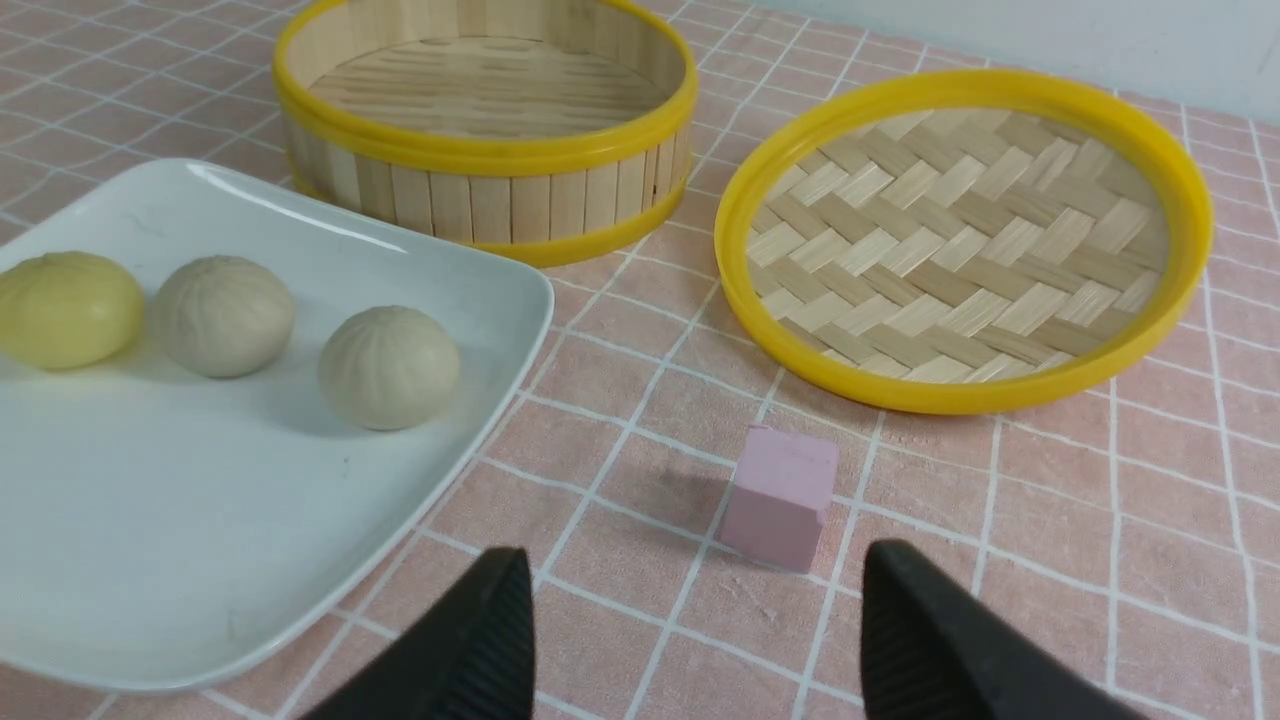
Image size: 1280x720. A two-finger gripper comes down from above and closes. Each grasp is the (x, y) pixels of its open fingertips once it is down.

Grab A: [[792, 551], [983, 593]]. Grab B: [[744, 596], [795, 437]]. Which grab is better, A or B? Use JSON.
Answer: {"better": "B", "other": "finger_hits_object"}

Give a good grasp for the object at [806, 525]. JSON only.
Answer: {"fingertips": [[703, 491], [848, 532]]}

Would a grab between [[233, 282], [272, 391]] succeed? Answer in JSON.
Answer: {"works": true}

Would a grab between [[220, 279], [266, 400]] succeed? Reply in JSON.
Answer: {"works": true}

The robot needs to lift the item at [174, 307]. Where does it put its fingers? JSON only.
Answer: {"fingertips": [[160, 398], [299, 282]]}

